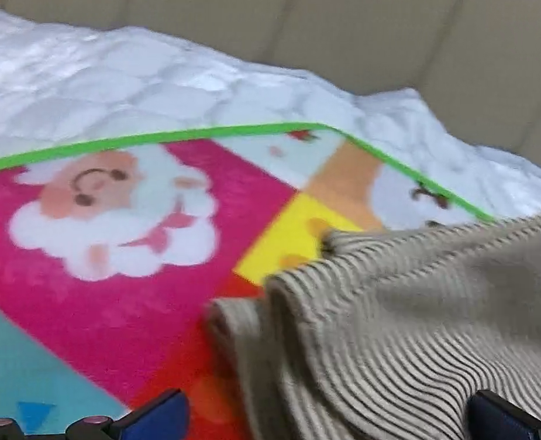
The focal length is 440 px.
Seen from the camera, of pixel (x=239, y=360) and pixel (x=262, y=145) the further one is pixel (x=262, y=145).
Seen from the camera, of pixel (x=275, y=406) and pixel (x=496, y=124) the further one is pixel (x=496, y=124).
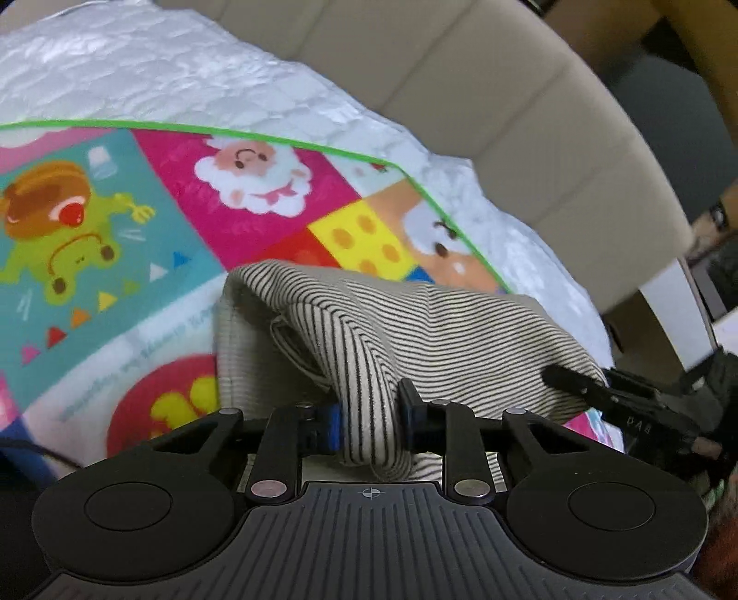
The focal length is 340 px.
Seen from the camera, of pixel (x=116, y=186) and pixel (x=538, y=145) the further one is pixel (x=538, y=145).
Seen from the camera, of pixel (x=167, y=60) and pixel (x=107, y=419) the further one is pixel (x=167, y=60).
